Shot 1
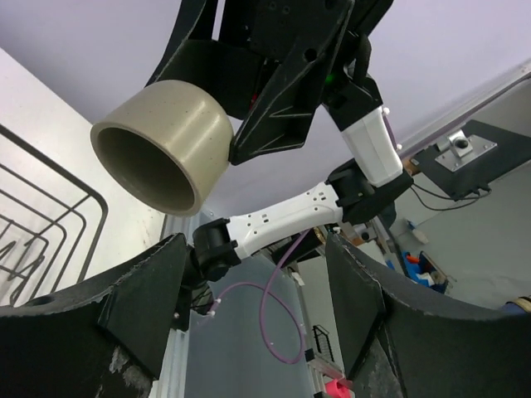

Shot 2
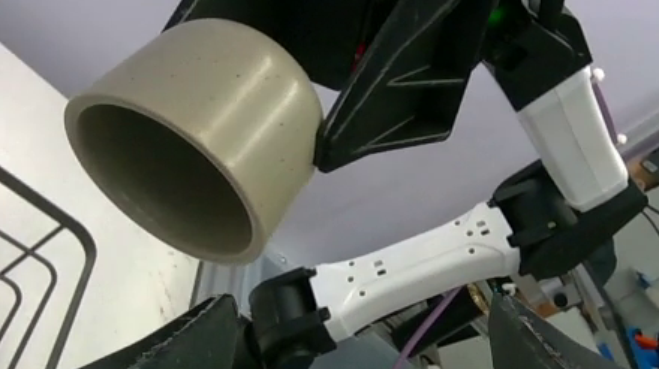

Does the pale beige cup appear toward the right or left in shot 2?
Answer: left
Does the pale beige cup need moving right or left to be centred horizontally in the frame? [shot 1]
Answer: right
